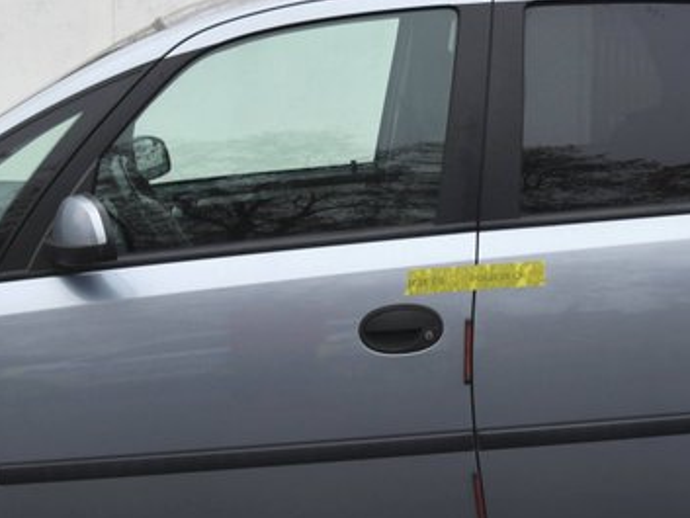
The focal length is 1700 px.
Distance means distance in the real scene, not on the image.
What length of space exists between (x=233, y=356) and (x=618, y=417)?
87 centimetres

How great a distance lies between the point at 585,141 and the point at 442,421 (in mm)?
728

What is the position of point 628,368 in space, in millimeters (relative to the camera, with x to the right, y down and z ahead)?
(628, 242, 3780)

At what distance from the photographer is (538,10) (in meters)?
3.96

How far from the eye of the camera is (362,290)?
3732 mm

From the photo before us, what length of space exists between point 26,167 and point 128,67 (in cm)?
33

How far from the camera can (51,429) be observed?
12.2 feet

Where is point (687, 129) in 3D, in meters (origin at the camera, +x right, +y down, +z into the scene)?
(0.79, -0.30, 3.94)

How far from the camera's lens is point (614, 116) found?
3927 millimetres

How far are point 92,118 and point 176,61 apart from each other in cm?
24

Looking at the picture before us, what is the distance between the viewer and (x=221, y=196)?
12.7ft

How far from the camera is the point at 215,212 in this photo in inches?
151

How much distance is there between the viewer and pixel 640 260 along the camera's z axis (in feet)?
12.4

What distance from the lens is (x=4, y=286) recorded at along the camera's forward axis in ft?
12.3

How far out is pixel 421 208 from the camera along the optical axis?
12.6ft

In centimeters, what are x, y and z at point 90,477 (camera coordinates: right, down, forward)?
(-56, 48, 375)

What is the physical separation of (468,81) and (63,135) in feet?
3.09

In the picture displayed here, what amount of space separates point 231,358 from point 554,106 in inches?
37.2
